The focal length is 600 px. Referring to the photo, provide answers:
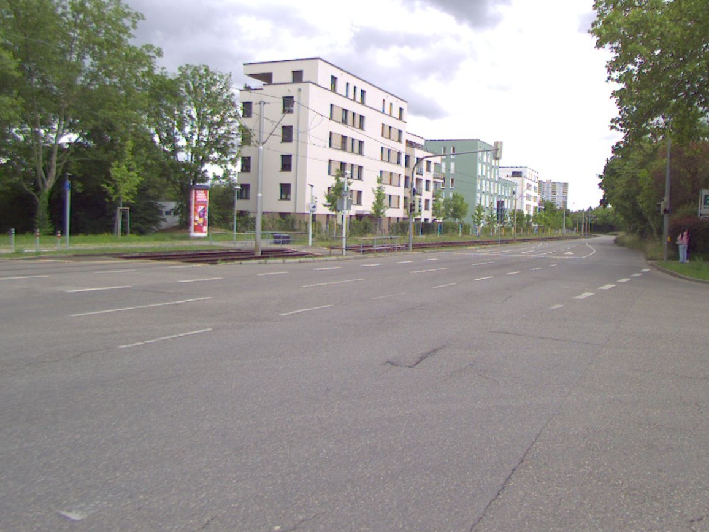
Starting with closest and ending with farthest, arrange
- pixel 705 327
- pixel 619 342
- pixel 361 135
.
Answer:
pixel 619 342 < pixel 705 327 < pixel 361 135

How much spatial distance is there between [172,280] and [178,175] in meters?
40.9

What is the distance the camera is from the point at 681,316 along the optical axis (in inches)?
386

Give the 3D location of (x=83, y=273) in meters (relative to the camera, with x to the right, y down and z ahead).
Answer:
(-6.86, 0.17, 15.80)

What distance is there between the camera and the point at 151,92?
170ft

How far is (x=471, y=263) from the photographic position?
22.3 m

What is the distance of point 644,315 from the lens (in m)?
9.79

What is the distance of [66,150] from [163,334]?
53243 millimetres

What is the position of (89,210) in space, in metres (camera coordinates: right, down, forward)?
(-24.13, -4.93, 56.66)

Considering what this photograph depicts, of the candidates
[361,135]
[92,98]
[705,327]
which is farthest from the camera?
[361,135]

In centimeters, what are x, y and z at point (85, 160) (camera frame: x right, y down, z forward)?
(-2189, -833, 5036)

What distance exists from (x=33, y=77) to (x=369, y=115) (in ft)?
131

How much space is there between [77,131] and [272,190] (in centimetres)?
2005

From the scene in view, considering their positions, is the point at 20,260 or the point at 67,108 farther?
the point at 67,108

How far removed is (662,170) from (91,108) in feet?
143

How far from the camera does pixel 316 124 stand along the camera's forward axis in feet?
206

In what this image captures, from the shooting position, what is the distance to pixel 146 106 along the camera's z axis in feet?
169

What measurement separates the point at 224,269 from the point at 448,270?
6.73 m

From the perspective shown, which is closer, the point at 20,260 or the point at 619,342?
the point at 619,342

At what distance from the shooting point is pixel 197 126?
180 feet

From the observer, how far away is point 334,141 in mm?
66488

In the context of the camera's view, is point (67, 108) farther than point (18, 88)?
Yes

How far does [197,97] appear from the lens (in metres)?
54.7
